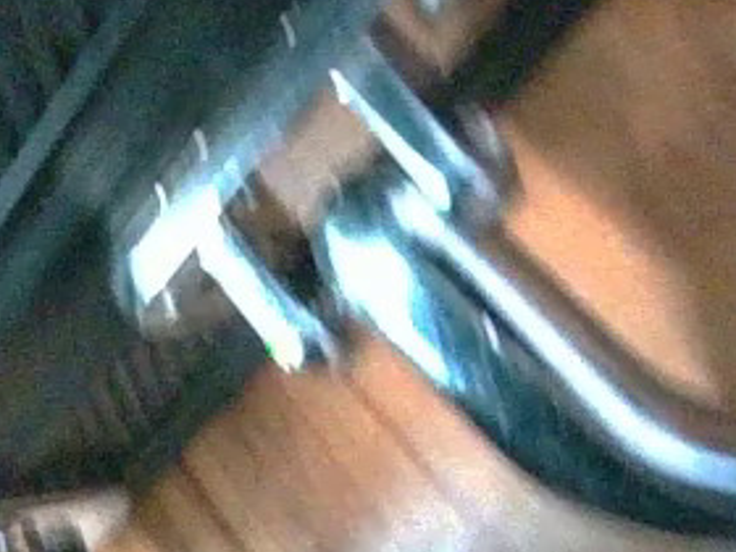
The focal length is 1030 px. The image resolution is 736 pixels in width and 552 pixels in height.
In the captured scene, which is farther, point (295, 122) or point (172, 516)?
point (172, 516)

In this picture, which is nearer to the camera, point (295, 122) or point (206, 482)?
point (295, 122)

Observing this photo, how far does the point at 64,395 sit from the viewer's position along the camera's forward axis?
8.3 centimetres

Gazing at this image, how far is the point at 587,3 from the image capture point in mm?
81

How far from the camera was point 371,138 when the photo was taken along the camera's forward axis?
6.8cm

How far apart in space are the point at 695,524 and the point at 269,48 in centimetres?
3.9

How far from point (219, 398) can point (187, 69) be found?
0.147 ft

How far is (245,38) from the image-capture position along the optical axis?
64 millimetres

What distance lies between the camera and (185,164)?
70 mm

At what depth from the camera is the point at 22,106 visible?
0.059 metres

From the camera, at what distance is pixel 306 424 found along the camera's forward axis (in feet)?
0.324

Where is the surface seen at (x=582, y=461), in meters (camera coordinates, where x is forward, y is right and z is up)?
(0.064, 0.013, -0.011)

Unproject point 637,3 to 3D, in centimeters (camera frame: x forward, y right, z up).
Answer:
(8.1, 2.0, 2.0)

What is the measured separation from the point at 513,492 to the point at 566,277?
18mm

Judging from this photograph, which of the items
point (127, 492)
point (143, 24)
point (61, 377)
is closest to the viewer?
point (143, 24)

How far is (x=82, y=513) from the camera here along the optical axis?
0.318 ft

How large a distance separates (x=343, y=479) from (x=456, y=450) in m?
0.012

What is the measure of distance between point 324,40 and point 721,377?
0.122ft

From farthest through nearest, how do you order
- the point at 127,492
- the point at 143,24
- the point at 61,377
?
the point at 127,492
the point at 61,377
the point at 143,24

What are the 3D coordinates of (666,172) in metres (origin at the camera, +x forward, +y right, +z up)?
(0.079, 0.022, 0.008)

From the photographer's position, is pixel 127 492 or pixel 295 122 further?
pixel 127 492

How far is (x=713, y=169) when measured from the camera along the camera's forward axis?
7.7 cm
